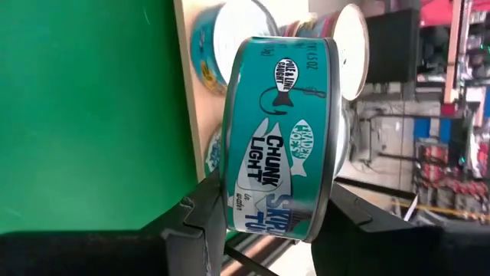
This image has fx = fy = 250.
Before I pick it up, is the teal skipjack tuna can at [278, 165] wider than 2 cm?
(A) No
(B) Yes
(B)
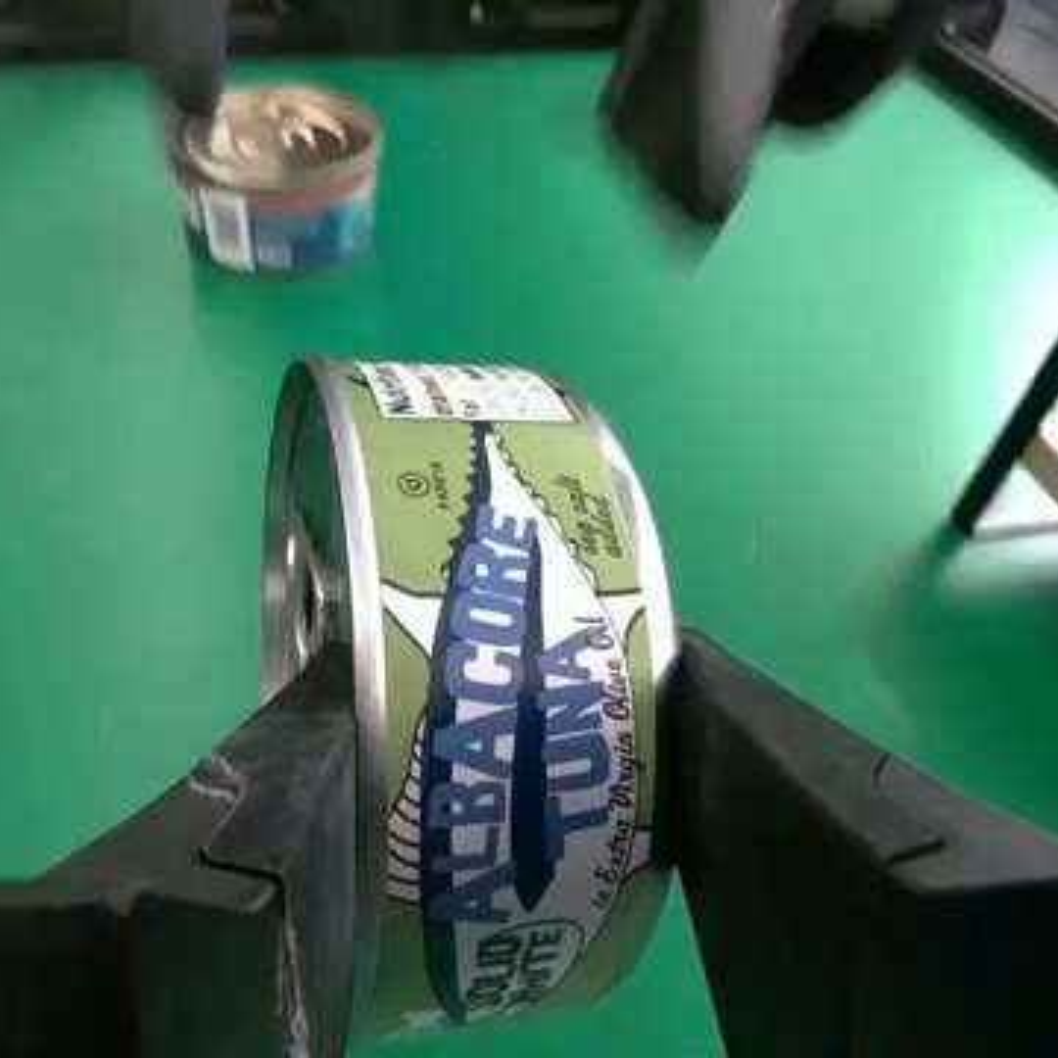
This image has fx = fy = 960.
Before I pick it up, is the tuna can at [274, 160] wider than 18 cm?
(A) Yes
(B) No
(B)
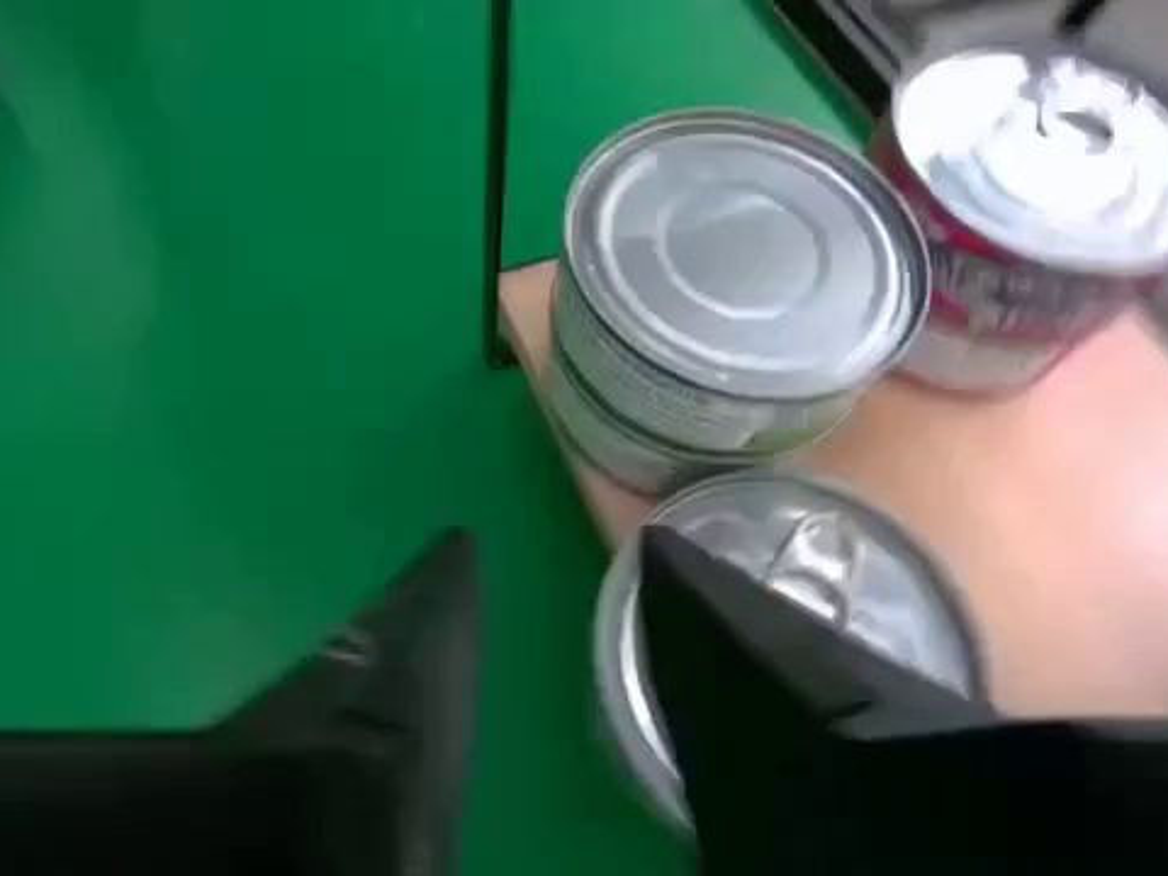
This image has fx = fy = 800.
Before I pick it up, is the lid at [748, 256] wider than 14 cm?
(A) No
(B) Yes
(A)
